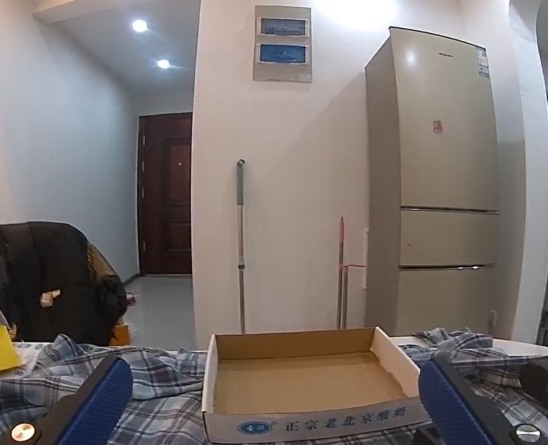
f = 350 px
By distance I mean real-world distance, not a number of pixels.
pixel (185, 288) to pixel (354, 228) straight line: 2.54 metres
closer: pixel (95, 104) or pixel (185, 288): pixel (95, 104)
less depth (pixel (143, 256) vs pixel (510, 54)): pixel (510, 54)
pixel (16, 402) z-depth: 0.25 metres
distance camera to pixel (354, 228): 1.83 metres
